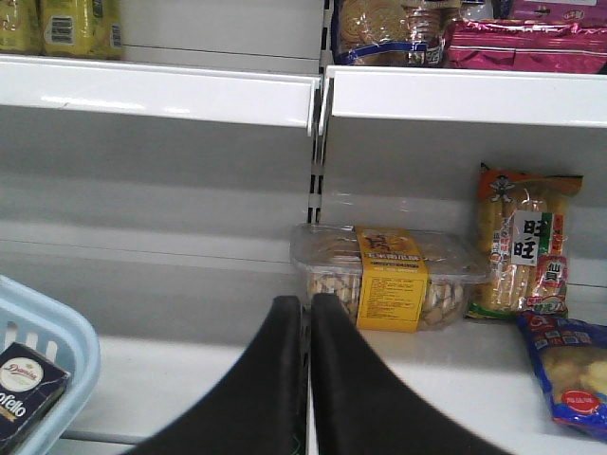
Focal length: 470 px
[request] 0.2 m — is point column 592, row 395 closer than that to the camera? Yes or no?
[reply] no
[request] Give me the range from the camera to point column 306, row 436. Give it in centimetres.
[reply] 41.0
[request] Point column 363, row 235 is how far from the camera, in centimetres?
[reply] 63.3
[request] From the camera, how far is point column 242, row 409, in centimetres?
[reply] 6.8
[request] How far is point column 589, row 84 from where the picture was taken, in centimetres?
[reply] 27.7
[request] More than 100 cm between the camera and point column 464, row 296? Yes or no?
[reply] no
